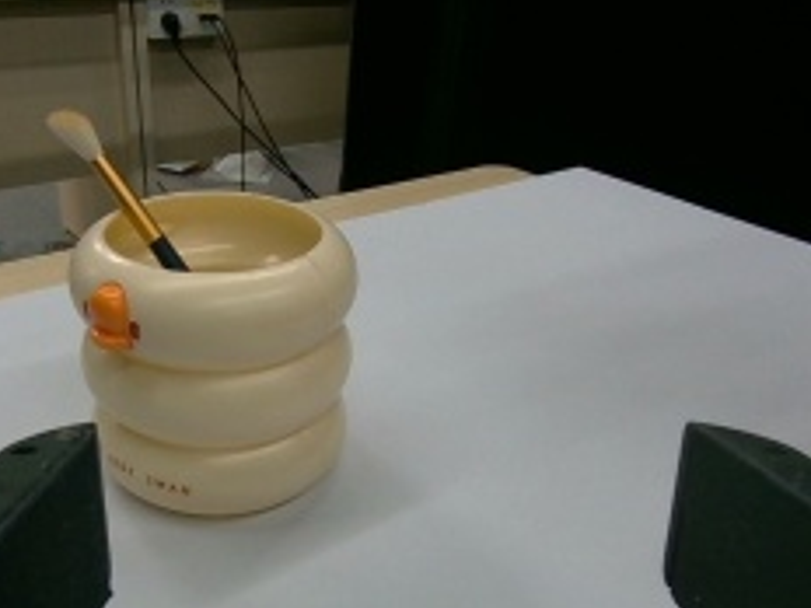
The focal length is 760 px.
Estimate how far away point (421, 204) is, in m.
0.645
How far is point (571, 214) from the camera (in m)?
0.591
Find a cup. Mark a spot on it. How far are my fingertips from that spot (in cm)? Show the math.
Where the fingertips would meet: at (393, 462), depth ≈ 11.4 cm
Cup: at (218, 354), depth ≈ 24.6 cm
Ahead = object depth - fingertip depth = 24.6 - 11.4 = 13.2 cm
Right of the fingertips ≈ -4.5 cm
Down from the fingertips ≈ -2.6 cm
Straight-line distance = √(ahead² + right² + down²) = √(13.2² + (-4.5)² + (-2.6)²) = 14.2 cm
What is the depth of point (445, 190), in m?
0.676
